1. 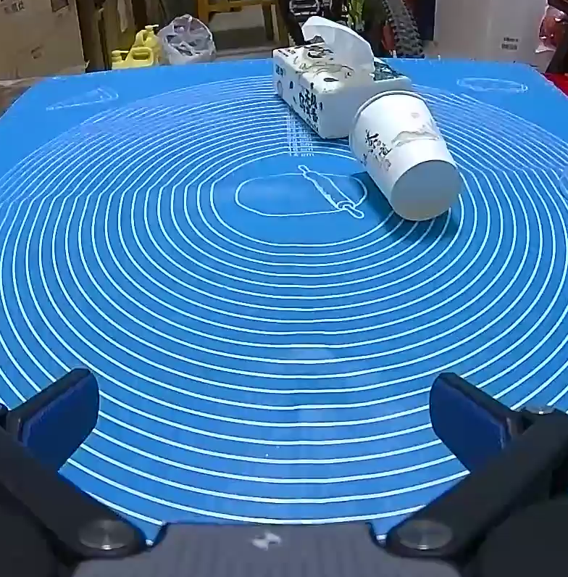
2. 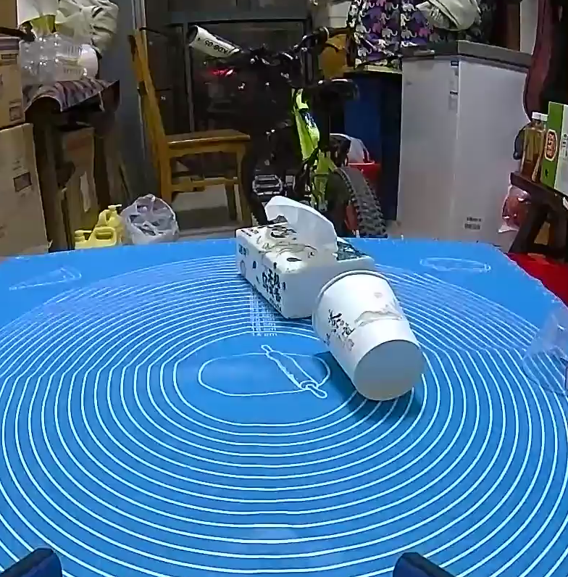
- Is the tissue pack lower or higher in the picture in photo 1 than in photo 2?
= higher
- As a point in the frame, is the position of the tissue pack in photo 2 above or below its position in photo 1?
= below
